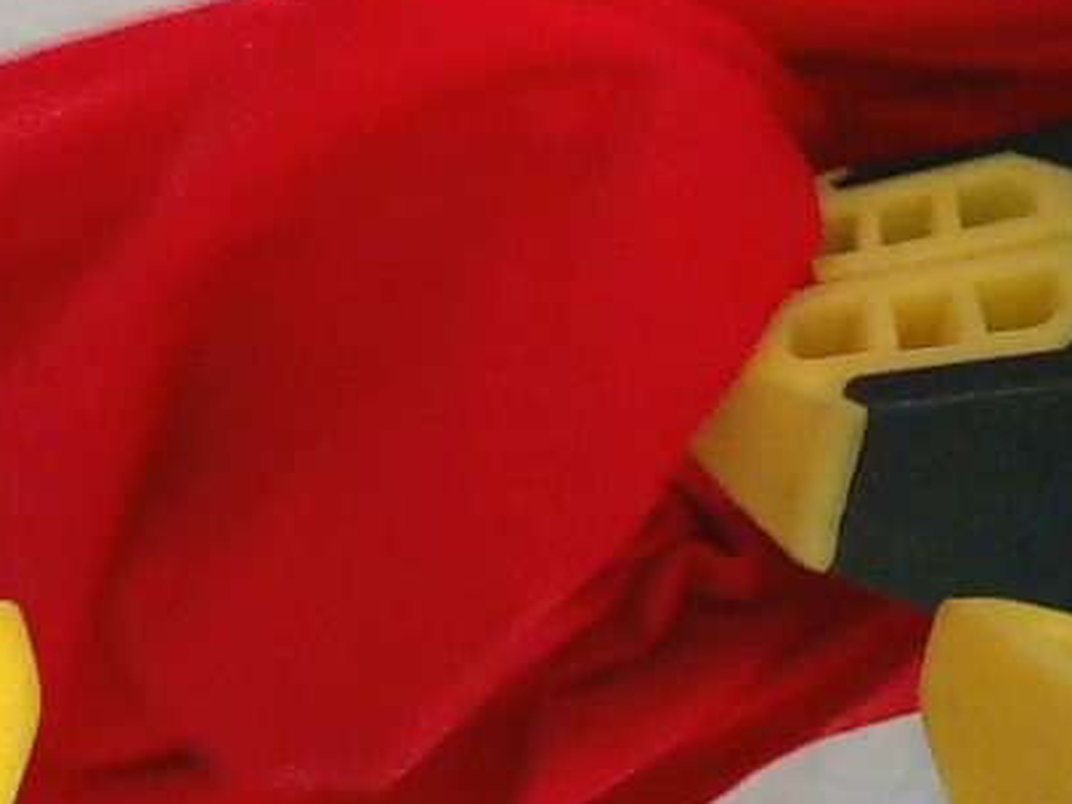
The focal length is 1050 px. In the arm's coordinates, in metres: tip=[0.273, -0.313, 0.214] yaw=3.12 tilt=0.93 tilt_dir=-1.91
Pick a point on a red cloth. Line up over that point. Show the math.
Red cloth: pixel (417, 327)
Going straight down, the gripper lands at: (177, 698)
Gap right in the image ≈ 0.011 m
Gap up in the image ≈ 0.050 m
Image right, in the arm's axes = (cos(yaw), sin(yaw)) = (cos(3.12), sin(3.12)) = (-1.000, 0.022)
Image up, in the arm's axes = (-sin(yaw), cos(yaw)) = (-0.022, -1.000)
Move = gap right × image right + gap up × image up = 0.011 × (-1.000, 0.022) + 0.050 × (-0.022, -1.000) = (-0.012, -0.050) m
New position = tip + move = (0.273, -0.313) + (-0.012, -0.050) = (0.261, -0.363) m
Length of the move = √((-0.012)² + (-0.050)²) = 0.051 m
Lined up already (within 0.02 m)? 0.051 ≥ 0.02, so no
